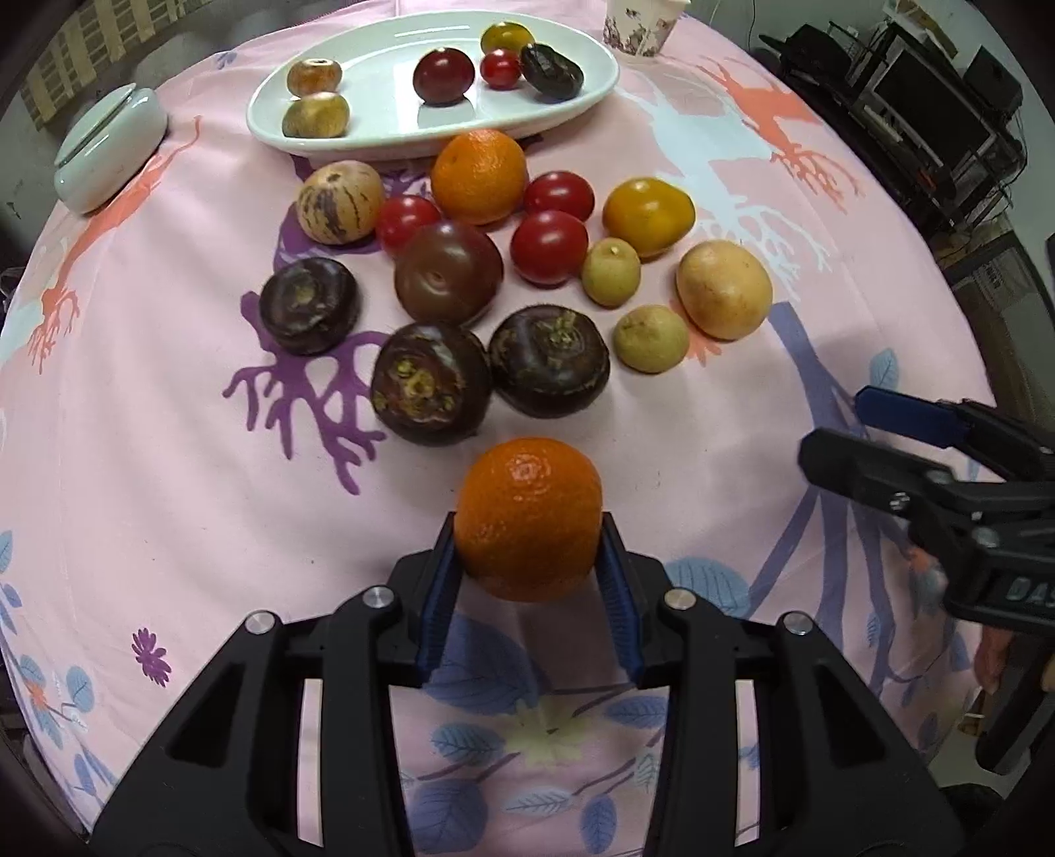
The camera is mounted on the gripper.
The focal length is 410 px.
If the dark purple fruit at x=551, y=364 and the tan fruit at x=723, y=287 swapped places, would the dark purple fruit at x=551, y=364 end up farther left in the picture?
no
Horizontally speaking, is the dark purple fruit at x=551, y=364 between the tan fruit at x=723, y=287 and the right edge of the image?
no
